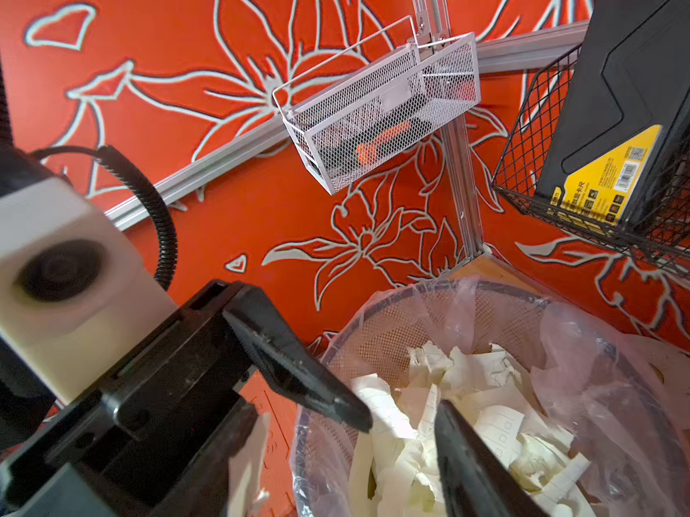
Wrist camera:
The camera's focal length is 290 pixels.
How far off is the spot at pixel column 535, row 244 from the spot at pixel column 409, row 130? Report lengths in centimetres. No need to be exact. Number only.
34

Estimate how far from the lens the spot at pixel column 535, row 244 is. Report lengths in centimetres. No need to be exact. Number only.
54

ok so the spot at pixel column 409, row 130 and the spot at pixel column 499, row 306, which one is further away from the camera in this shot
spot at pixel column 409, row 130

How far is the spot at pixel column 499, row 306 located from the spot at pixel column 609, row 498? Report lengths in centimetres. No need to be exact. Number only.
13

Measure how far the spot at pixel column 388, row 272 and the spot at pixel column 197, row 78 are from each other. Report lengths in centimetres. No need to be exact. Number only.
49

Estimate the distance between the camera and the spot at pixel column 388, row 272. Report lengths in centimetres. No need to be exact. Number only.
68

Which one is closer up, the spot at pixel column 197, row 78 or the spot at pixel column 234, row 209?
spot at pixel column 197, row 78

